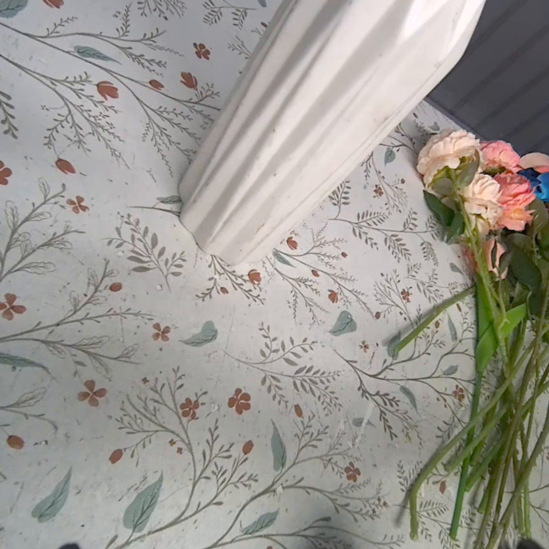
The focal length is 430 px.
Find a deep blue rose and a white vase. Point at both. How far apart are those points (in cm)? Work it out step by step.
Deep blue rose: pixel (543, 182), depth ≈ 55.8 cm
White vase: pixel (369, 31), depth ≈ 17.6 cm
Gap across the image ≈ 29.9 cm
Depth gap = 55.8 - 17.6 = 38.2 cm
Straight-line distance = sqrt(gap across the image^2 + depth gap^2) = sqrt(29.9^2 + 38.2^2) = 48.5 cm
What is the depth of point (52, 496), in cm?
22.0
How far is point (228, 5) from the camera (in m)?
0.420
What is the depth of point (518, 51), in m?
0.576
